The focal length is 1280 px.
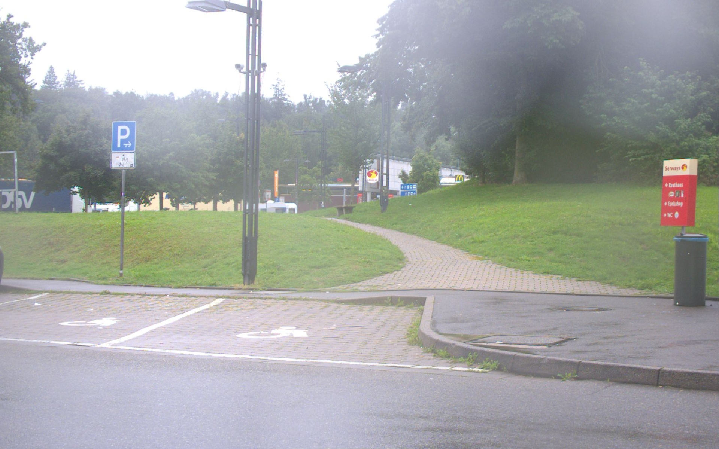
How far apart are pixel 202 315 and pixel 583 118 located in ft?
109

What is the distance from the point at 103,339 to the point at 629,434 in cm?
850

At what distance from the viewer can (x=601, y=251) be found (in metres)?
27.2

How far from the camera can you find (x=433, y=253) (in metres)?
28.1

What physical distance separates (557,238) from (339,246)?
16.9 ft

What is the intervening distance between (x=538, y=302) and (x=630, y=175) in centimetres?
2629

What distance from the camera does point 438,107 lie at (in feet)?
184

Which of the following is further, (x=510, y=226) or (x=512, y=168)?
(x=512, y=168)

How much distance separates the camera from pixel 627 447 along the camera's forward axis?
8.11 meters

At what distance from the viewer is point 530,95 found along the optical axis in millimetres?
46450

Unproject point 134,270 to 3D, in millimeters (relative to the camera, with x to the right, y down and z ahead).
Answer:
(-4449, 1011, 25699)

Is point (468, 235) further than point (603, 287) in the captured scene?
Yes

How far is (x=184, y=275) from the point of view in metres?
25.3

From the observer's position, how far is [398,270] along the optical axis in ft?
79.8

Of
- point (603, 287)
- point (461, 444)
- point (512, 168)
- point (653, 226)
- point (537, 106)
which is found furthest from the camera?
point (512, 168)

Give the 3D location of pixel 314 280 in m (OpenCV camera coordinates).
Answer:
(-0.78, 1.09, 23.45)

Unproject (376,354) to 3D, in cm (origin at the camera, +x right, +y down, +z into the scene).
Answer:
(20, 143, 1367)

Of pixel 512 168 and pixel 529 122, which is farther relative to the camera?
pixel 512 168

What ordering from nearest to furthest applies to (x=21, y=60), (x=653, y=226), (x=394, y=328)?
(x=394, y=328)
(x=653, y=226)
(x=21, y=60)

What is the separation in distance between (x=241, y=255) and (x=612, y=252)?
7.84 metres

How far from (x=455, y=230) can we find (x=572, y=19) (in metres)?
9.18

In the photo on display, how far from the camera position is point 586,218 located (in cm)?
3058

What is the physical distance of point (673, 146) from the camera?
40305mm
